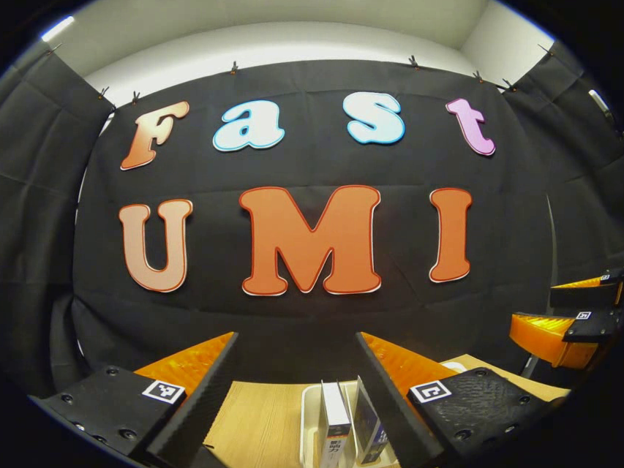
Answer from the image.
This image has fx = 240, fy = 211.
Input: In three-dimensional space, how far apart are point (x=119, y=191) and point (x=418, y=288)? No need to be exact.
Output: 108 centimeters.
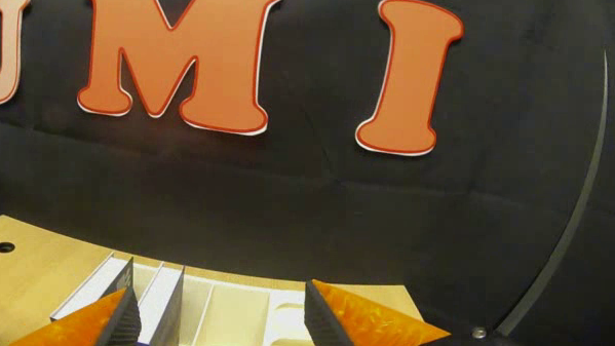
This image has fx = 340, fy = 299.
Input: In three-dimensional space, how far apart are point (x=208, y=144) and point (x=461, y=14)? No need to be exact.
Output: 53 centimeters.
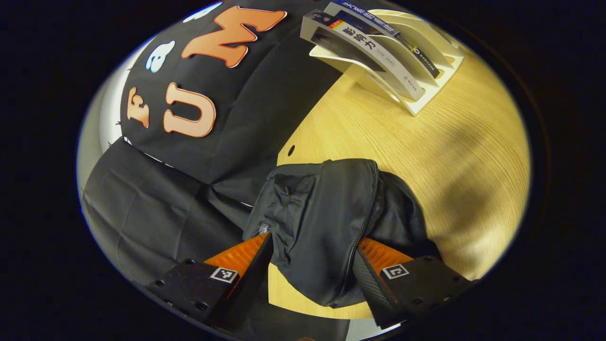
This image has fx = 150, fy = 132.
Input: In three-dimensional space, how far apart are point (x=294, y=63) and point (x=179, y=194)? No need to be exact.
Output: 104 centimeters.
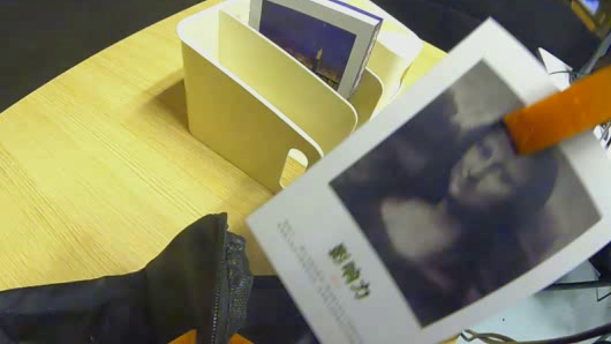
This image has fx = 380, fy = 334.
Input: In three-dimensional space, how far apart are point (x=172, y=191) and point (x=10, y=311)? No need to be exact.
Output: 27 centimeters.
